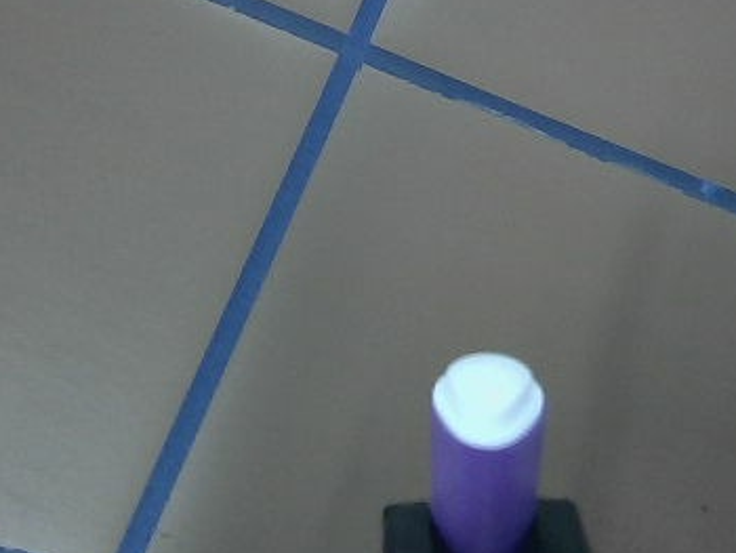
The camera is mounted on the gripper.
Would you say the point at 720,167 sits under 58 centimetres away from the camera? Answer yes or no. Yes.
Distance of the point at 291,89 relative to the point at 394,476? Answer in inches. Roughly 6.5 inches.
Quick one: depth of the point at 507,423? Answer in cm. I'd say 13.3 centimetres.
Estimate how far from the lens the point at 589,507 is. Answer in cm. I'd estimate 39.5 centimetres.
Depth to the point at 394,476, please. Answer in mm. Somewhere near 389 millimetres.
